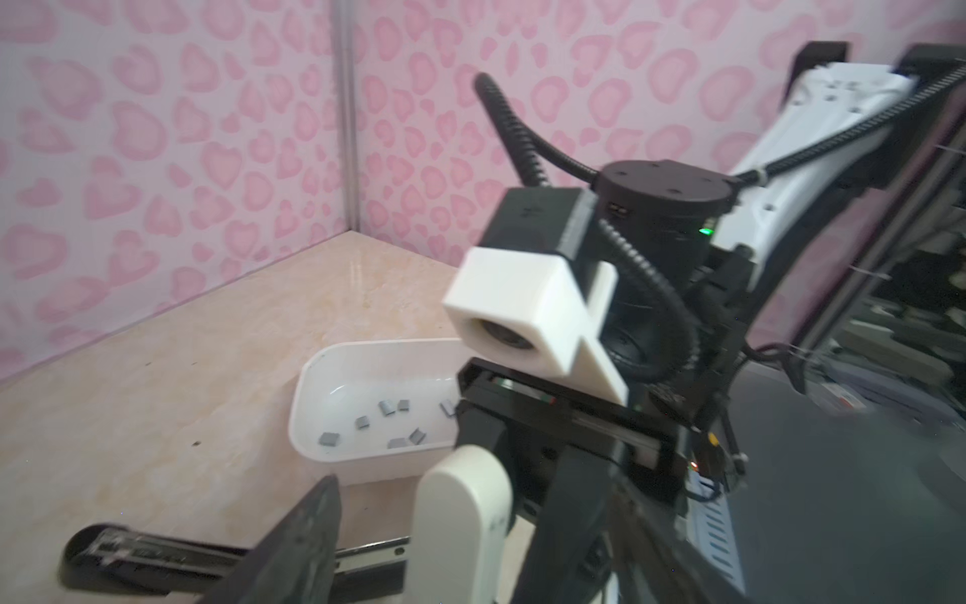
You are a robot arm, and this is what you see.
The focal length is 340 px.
- If the camera focused exactly on the staples @ (388, 408), would the stapler @ (373, 575) be blurred because it lies in front of the focus or behind the focus?
- In front of the focus.
- Suppose a person claims the stapler @ (373, 575) is farther from the lens than the staples @ (388, 408). Is that person wrong or right?
- Wrong.
